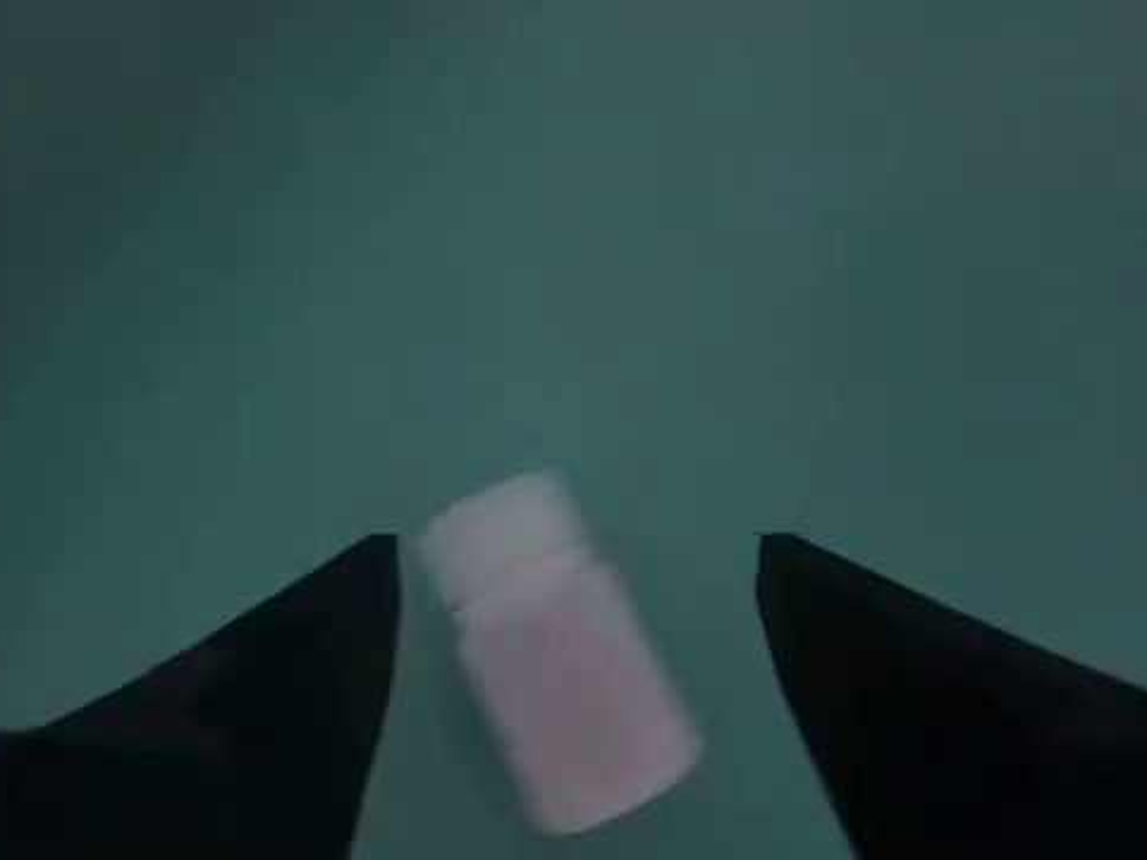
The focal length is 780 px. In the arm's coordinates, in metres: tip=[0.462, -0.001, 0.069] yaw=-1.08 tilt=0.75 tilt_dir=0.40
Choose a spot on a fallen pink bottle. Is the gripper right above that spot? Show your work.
Fallen pink bottle: at (553, 658)
Where the gripper would land: (548, 620)
Offset right in the image ≈ 0.001 m
Offset up in the image ≈ -0.007 m
Image right, in the arm's axes = (cos(yaw), sin(yaw)) = (cos(-1.08), sin(-1.08)) = (0.471, -0.882)
Image up, in the arm's axes = (-sin(yaw), cos(yaw)) = (0.882, 0.471)
Move = offset right × image right + offset up × image up = 0.001 × (0.471, -0.882) + (-0.007) × (0.882, 0.471) = (-0.006, -0.004) m
Goal = tip + move = (0.462, -0.001) + (-0.006, -0.004) = (0.456, -0.005) m
Length of the move = √((-0.006)² + (-0.004)²) = 0.007 m
Lined up (within 0.02 m)? 0.007 < 0.02, so yes
